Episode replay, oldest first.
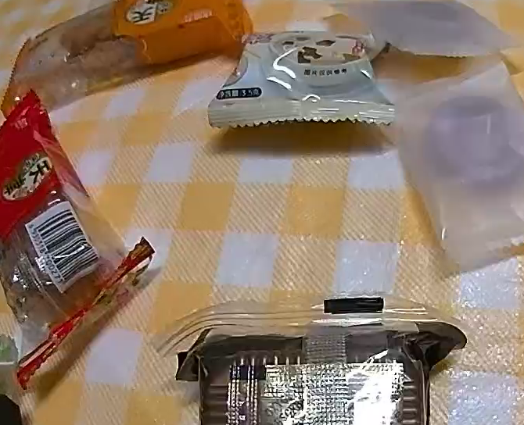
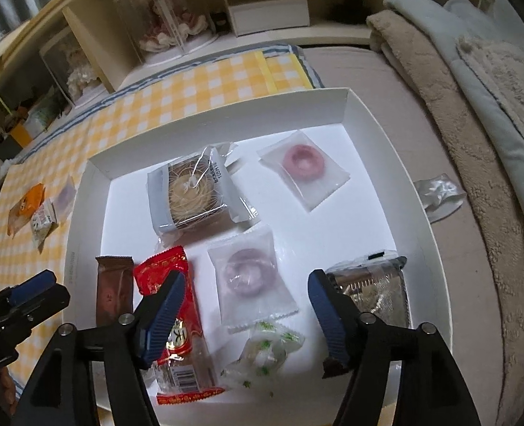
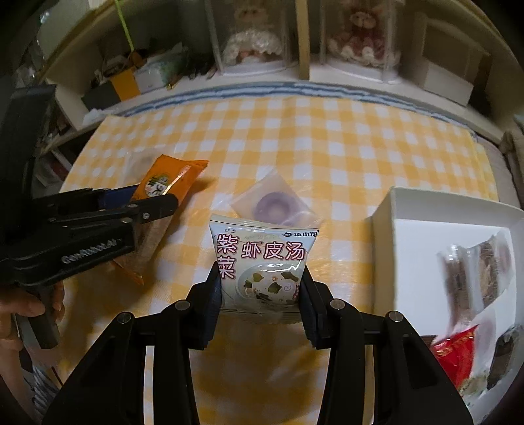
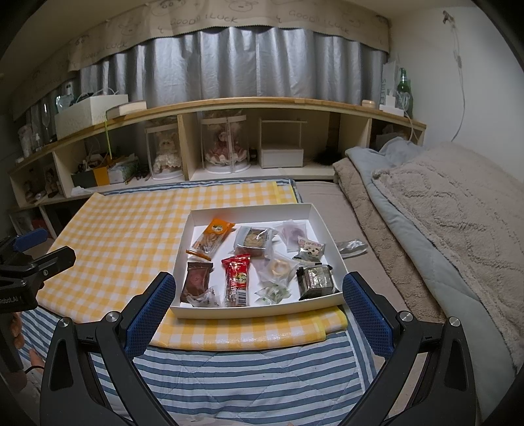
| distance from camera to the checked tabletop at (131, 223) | 498 mm |
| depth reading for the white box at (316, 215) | 478 mm |
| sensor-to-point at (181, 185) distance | 652 mm |
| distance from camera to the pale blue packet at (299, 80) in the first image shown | 161 mm |
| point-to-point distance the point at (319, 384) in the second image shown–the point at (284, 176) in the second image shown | 186 mm |
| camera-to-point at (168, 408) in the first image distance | 134 mm |
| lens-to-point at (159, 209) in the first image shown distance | 175 mm |
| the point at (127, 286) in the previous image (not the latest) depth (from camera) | 163 mm |
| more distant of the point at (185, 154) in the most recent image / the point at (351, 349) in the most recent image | the point at (185, 154) in the most recent image |
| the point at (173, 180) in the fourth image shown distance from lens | 707 mm |
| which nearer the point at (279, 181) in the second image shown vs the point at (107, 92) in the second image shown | the point at (279, 181) in the second image shown |
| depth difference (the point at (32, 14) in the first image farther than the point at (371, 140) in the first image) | 143 mm |
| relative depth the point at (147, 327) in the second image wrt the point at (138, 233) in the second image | -140 mm |
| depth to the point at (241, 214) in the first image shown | 165 mm |
